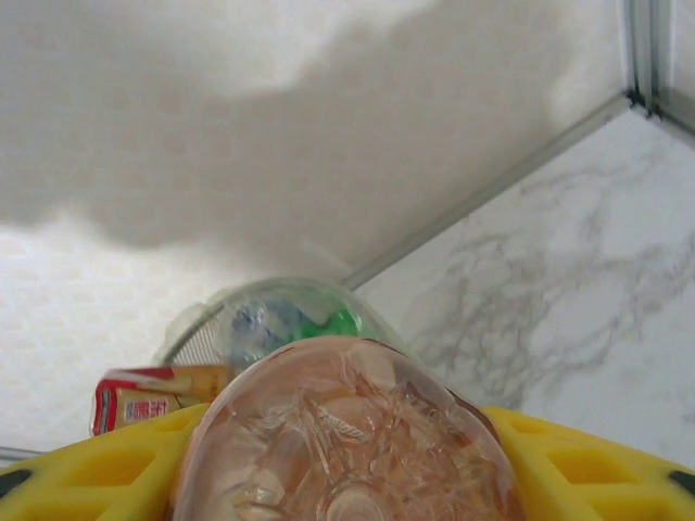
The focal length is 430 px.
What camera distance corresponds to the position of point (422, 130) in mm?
541

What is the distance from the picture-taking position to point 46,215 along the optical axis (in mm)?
466

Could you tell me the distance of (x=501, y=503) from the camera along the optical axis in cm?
7.3

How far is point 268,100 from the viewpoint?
1.480 feet

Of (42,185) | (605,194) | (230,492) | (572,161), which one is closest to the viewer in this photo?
(230,492)

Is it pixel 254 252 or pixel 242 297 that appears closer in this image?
pixel 242 297

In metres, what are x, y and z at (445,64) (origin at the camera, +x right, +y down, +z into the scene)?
(0.112, -0.228, 0.485)

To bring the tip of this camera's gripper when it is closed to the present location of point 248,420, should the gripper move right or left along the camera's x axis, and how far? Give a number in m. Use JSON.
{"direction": "left", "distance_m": 0.018}

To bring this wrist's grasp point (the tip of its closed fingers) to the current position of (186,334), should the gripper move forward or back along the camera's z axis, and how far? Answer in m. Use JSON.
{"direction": "forward", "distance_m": 0.277}

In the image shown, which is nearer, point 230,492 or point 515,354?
point 230,492

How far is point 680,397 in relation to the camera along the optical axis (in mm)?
395

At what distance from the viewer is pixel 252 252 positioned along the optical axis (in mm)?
601

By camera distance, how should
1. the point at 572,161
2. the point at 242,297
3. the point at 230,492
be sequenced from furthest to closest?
the point at 572,161
the point at 242,297
the point at 230,492

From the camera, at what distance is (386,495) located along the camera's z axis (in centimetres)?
7.2

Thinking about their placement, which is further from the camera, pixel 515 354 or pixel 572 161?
pixel 572 161

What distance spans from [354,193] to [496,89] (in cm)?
22.1

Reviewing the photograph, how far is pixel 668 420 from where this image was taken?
39.2 cm

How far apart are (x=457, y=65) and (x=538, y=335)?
32.5 cm

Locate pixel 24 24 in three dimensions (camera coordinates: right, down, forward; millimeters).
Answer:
(-262, -194, 344)

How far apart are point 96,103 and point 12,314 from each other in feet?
1.08

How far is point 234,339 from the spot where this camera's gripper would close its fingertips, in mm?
304

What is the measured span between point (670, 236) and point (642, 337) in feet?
0.40

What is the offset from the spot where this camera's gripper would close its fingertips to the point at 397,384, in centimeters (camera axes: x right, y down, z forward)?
(0.9, -1.2, -0.9)

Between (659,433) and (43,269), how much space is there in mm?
687

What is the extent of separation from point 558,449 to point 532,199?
1.845 ft

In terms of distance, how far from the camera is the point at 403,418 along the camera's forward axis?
7.9cm

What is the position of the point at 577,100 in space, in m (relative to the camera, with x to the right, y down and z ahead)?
(0.316, -0.225, 0.582)
